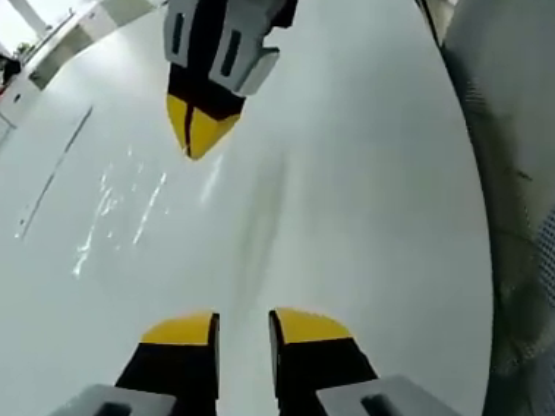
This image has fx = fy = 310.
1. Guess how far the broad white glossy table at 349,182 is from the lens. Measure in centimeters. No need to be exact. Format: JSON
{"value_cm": 22}
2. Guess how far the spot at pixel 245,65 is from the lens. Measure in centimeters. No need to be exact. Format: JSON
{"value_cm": 15}
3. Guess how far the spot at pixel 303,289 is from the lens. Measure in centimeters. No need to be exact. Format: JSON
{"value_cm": 20}
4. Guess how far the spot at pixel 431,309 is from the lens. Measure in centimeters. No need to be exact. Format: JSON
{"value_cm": 16}
